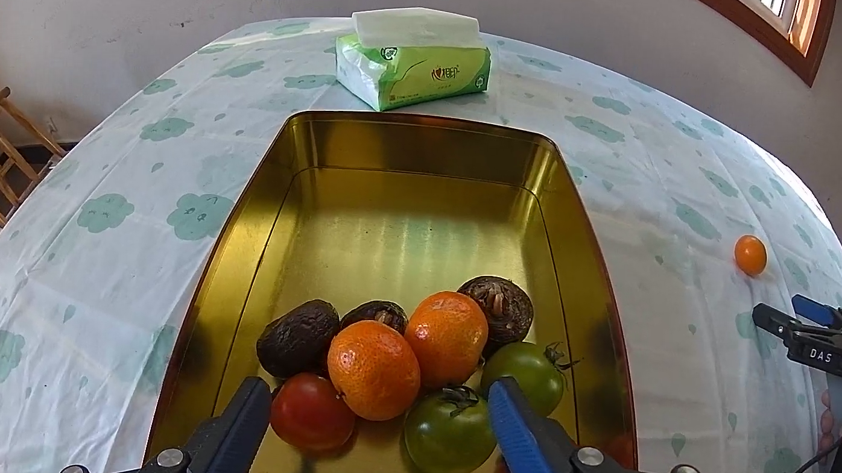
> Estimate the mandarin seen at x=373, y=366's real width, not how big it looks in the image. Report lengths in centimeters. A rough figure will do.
3 cm
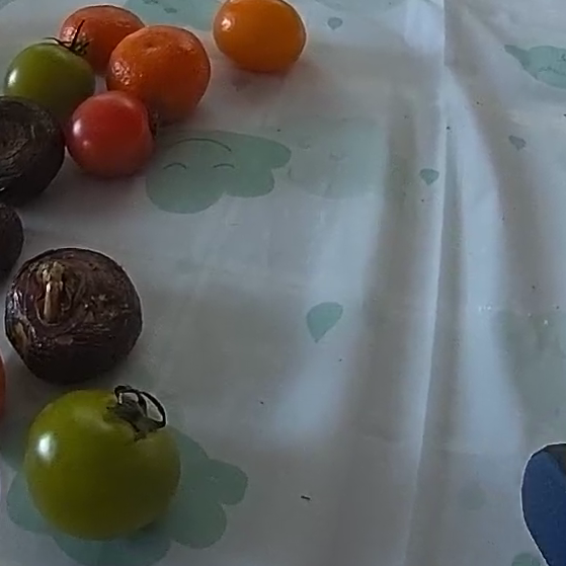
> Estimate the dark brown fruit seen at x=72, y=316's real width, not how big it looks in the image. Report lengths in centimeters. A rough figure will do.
4 cm
